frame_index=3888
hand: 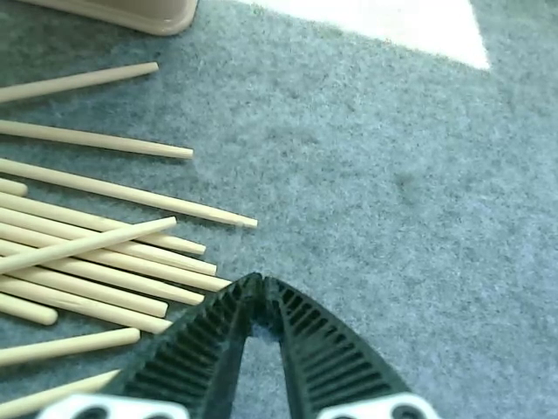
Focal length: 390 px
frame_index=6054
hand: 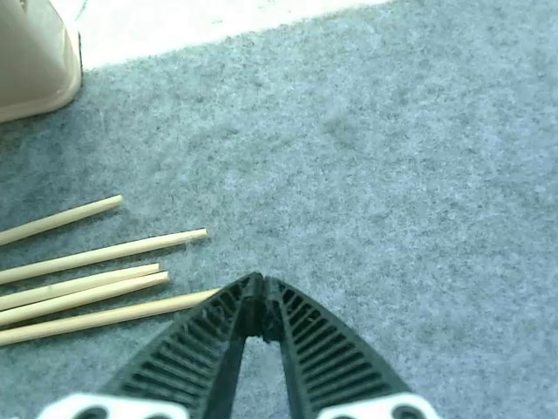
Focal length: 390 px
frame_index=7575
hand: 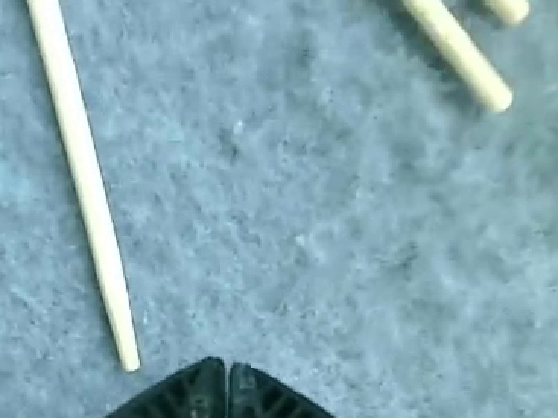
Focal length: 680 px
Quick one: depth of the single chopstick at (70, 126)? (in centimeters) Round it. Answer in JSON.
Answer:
{"result_cm": 14}
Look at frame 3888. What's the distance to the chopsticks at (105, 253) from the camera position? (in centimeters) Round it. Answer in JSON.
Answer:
{"result_cm": 15}
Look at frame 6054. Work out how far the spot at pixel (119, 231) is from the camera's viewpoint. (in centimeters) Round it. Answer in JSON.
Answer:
{"result_cm": 18}
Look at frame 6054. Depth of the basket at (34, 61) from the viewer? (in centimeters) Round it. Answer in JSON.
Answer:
{"result_cm": 19}
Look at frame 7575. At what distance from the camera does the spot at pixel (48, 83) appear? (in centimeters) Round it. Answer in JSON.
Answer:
{"result_cm": 14}
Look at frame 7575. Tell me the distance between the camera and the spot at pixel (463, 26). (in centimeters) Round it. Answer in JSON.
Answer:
{"result_cm": 15}
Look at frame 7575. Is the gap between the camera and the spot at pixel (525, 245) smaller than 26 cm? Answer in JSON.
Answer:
{"result": true}
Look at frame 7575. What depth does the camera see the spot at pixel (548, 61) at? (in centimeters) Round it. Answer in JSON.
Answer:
{"result_cm": 15}
